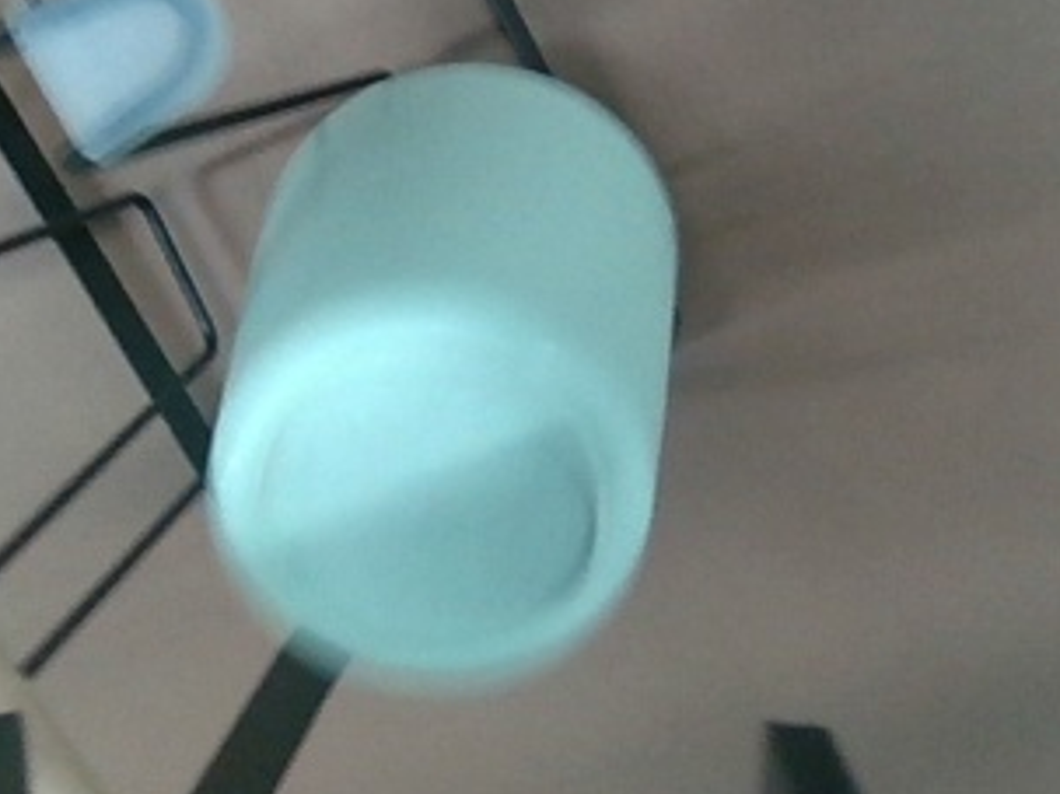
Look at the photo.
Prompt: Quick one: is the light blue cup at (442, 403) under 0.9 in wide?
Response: no

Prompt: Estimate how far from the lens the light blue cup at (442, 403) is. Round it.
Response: Looking through the camera, the light blue cup at (442, 403) is about 0.17 m away.

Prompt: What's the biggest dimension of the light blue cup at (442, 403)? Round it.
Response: Measured along its longest side, the light blue cup at (442, 403) is about 0.10 m.

